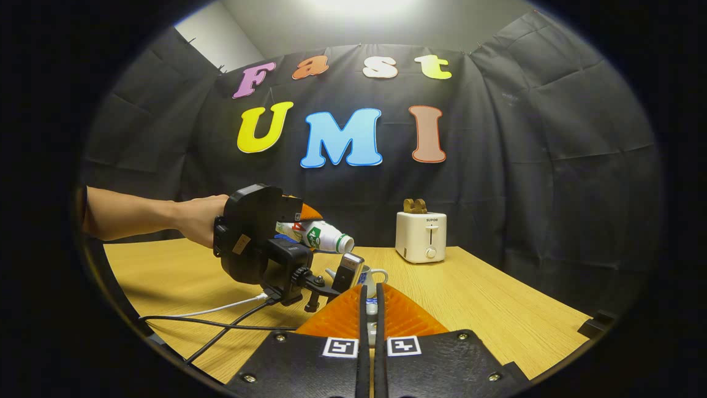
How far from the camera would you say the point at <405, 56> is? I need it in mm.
832 mm
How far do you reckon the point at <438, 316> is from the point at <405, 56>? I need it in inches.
52.4 in
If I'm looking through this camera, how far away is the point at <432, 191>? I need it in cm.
76.9 cm
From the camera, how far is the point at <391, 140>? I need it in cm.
79.3 cm
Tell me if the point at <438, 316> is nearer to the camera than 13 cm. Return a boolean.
false
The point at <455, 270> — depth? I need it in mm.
425 mm
